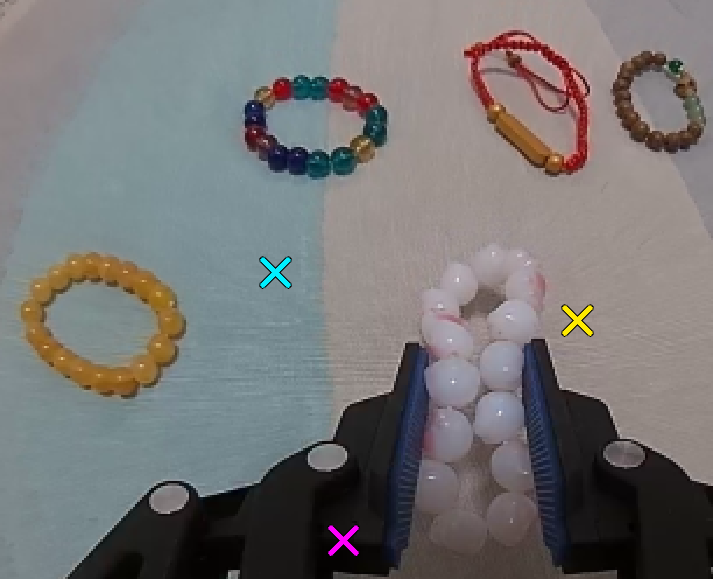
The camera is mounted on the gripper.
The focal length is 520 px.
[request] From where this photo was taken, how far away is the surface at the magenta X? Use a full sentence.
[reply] Measured from the camera, the surface at the magenta X is 6.8 cm away.
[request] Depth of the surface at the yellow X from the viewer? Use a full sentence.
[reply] The surface at the yellow X lies at roughly 16.3 cm from the camera.
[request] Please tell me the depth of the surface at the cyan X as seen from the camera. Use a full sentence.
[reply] Seen from the camera, the surface at the cyan X lies at a depth of 18.6 cm.
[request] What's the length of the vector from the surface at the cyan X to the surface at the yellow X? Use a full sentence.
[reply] The 3D distance between the surface at the cyan X and the surface at the yellow X comes to 10.6 cm.
